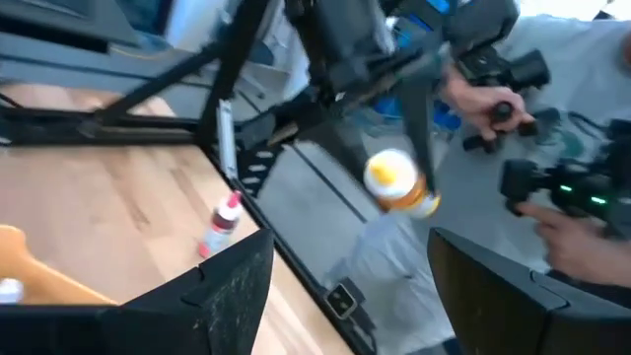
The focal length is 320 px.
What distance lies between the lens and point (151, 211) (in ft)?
1.590

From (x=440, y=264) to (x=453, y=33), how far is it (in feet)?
0.495

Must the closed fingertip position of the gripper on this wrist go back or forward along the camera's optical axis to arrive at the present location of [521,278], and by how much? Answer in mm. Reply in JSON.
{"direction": "back", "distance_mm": 43}

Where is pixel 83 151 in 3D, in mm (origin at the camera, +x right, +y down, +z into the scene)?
(-376, -47, 505)

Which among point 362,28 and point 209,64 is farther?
point 209,64

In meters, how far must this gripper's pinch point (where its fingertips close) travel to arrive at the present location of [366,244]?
0.726

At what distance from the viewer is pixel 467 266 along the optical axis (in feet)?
0.254

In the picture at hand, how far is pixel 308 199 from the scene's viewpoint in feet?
6.440

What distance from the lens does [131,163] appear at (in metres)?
0.540

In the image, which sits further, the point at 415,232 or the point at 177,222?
the point at 415,232

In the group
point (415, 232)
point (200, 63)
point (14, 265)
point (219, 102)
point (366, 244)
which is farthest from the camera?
point (366, 244)

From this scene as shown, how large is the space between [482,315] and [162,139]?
0.652m

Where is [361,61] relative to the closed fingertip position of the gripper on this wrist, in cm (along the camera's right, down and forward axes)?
(1.6, -9.3, 8.9)

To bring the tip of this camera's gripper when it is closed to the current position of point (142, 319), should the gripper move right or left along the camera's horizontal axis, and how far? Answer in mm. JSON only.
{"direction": "left", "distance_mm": 32}

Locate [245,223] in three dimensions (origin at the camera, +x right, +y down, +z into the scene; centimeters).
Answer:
(-13.0, 7.6, 57.0)

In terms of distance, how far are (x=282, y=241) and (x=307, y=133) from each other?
38.7 centimetres

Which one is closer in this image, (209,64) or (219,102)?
(209,64)

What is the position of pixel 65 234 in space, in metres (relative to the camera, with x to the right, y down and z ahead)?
(-0.312, 0.066, 0.389)

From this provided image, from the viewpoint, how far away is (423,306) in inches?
28.40

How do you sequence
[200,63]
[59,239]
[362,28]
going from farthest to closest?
[200,63]
[59,239]
[362,28]

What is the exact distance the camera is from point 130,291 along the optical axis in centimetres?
37.7

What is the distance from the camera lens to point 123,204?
1.534 feet

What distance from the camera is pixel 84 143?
0.513 meters

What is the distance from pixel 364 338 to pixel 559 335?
1.570 ft

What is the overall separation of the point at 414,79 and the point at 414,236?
580 millimetres

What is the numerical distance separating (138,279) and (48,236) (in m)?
0.115

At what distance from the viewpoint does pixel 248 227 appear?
568 mm
